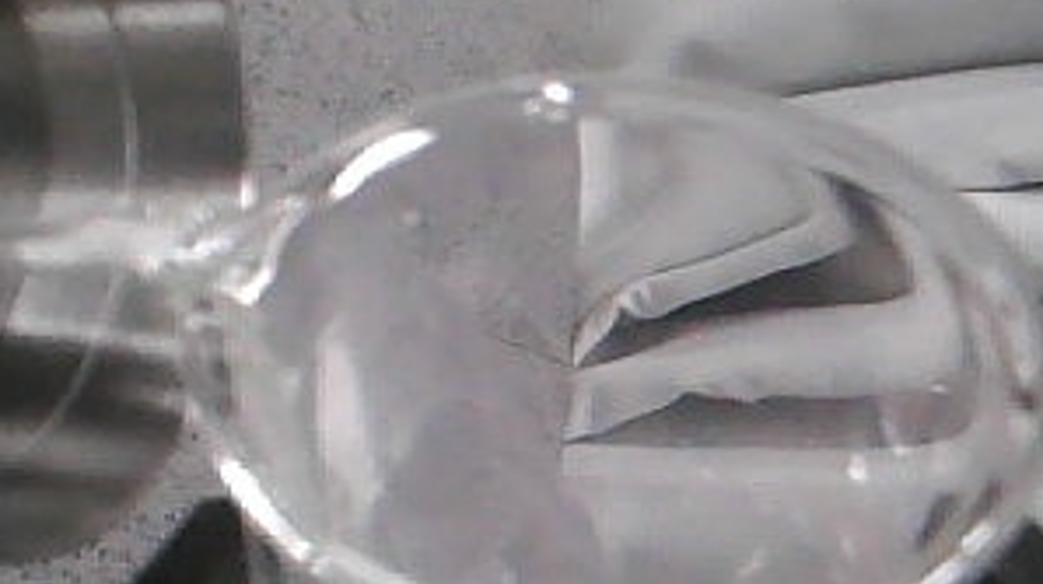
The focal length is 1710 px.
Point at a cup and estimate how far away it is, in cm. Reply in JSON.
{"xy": [624, 400], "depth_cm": 12.6}
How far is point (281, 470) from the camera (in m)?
0.111
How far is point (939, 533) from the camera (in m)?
0.109
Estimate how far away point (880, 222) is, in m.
0.118
